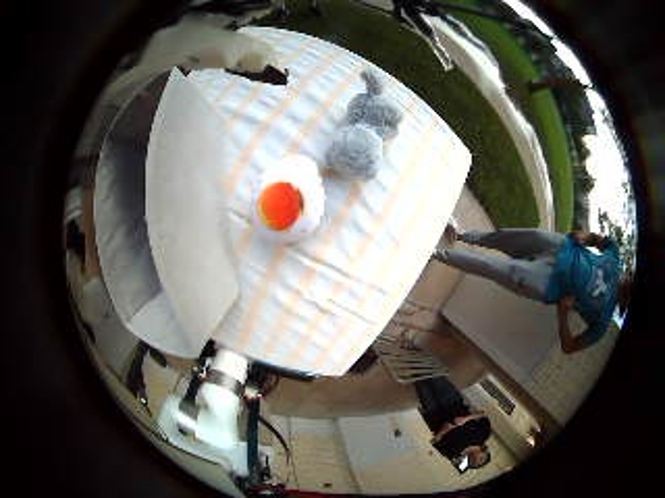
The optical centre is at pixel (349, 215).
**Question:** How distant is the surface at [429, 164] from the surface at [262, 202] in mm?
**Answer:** 315 mm

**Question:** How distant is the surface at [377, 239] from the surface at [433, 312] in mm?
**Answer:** 1636 mm

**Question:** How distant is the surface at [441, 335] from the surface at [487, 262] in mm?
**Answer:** 1468 mm

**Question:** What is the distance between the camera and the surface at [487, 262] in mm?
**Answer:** 714 mm

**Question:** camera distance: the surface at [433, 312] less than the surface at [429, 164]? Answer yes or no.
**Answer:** no

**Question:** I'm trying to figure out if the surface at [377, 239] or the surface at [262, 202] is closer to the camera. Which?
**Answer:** the surface at [262, 202]

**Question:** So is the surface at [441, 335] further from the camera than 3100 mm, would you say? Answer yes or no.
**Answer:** no

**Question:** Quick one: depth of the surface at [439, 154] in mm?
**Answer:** 294 mm

